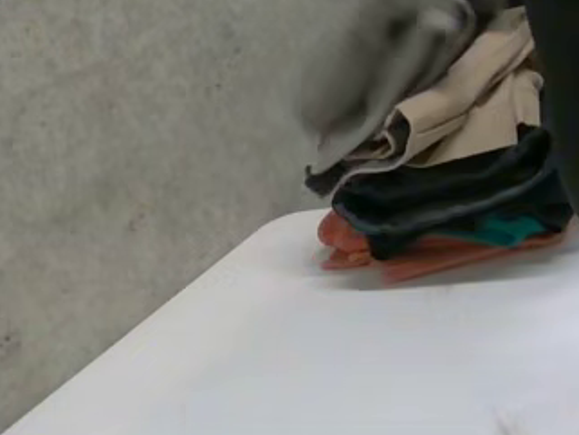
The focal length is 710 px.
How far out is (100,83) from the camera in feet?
2.752

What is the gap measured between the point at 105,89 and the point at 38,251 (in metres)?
0.217

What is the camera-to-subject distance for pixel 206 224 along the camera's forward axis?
37.52 inches

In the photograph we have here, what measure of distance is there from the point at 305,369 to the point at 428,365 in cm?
11.0

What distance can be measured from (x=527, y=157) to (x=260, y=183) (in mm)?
536

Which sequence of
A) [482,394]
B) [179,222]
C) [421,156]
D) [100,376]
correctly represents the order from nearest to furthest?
[482,394] → [421,156] → [100,376] → [179,222]

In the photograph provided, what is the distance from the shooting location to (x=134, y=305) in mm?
853

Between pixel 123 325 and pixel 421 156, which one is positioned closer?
pixel 421 156

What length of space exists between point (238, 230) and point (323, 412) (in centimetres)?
49.0

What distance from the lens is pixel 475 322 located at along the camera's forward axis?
56.8cm

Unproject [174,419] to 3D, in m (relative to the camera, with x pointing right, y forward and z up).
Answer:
(-0.097, 0.604, -0.168)

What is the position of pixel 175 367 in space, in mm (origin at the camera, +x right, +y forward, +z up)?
(-111, 697, -144)

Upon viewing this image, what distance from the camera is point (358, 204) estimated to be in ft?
2.073

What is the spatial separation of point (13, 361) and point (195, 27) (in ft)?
1.645

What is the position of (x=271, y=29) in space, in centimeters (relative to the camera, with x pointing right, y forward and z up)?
(-2.9, 108.9, 29.4)

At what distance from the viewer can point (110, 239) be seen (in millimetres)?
835

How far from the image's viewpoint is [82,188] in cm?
80.9

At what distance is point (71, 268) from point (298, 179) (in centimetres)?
42.5

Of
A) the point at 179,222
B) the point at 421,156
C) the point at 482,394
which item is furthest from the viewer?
the point at 179,222

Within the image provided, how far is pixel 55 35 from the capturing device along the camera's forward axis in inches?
31.31

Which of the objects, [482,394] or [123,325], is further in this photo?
[123,325]

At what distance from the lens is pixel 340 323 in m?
0.648
